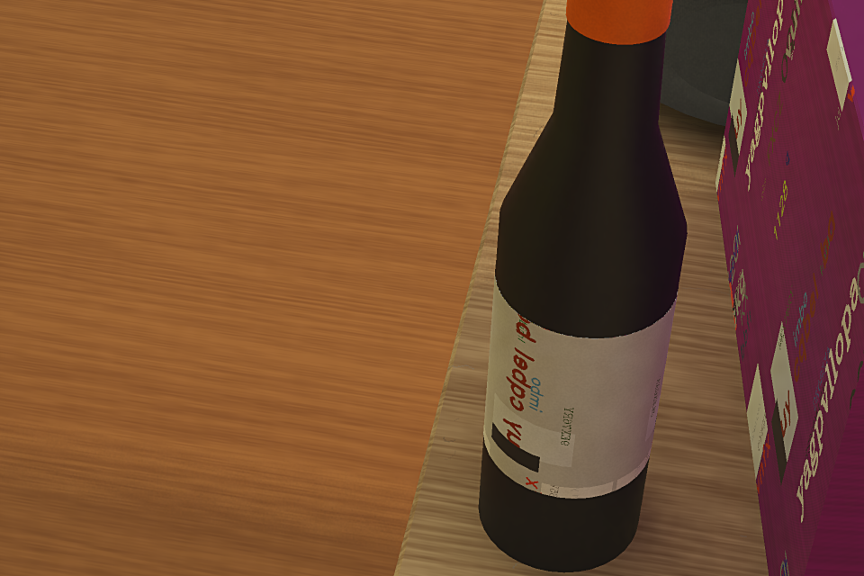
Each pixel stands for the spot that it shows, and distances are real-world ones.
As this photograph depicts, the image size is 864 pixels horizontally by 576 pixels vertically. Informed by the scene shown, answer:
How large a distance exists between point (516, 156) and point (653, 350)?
26.3 centimetres

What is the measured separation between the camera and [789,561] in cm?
56.1

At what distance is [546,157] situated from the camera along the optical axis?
1.643 ft

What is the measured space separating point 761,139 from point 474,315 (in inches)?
5.49

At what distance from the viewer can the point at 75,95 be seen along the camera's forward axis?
6.663 ft

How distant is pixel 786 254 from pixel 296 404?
3.566 ft

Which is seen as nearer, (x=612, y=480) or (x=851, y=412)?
(x=851, y=412)

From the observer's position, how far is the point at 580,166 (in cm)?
49.3

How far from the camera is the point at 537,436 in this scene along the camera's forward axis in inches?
21.78

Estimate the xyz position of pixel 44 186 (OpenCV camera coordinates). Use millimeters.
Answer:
(-444, -116, 1893)

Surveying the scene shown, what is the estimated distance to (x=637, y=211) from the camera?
49.8cm

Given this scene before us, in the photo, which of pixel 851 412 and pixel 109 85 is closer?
pixel 851 412

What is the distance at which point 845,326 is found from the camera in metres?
0.50

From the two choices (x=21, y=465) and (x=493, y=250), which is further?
(x=21, y=465)

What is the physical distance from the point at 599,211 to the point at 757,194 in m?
0.18

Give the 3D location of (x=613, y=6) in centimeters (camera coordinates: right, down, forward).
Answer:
(5.0, -7.8, 45.8)

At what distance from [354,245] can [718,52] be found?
1012 millimetres

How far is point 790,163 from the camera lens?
0.60 metres

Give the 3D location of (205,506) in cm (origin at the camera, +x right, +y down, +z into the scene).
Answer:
(-21.1, 20.3, 153.9)

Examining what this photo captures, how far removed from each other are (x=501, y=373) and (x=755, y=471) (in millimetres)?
135

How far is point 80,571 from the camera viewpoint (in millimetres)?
1477

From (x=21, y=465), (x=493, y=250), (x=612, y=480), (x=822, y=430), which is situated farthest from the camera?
(x=21, y=465)

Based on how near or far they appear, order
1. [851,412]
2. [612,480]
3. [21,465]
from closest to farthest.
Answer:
[851,412], [612,480], [21,465]
